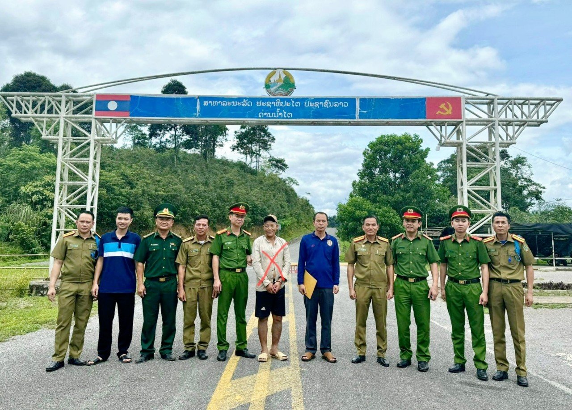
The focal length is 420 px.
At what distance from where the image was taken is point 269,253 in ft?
17.7

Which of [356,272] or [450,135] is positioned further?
[450,135]

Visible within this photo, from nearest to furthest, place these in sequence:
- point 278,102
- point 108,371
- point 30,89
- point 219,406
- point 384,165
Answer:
1. point 219,406
2. point 108,371
3. point 278,102
4. point 384,165
5. point 30,89

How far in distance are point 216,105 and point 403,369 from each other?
10.9 m

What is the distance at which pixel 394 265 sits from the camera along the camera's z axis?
5.56 metres

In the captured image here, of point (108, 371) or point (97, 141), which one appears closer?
point (108, 371)

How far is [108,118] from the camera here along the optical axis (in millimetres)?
13828

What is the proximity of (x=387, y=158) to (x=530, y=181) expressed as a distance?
27.2 metres

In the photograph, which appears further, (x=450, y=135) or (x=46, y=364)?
(x=450, y=135)

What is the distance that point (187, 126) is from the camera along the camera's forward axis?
50625mm

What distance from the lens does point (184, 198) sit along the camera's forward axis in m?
36.2

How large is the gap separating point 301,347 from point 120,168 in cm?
3228

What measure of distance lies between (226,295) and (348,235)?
2503 cm

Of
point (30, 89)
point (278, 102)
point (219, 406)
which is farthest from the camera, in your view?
point (30, 89)

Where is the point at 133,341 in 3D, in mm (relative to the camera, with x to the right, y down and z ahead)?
(-2189, 1967, 6074)

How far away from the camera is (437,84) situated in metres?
13.4

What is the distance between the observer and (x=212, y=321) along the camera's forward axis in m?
7.47

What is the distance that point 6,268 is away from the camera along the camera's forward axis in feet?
47.3

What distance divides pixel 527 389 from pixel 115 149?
155ft

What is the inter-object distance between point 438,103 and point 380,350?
1055 cm

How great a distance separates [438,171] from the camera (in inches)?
2169

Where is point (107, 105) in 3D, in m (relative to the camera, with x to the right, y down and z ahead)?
(-5.83, -3.25, 13.76)

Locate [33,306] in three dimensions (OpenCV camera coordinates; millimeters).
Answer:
(-5532, 2224, 9258)
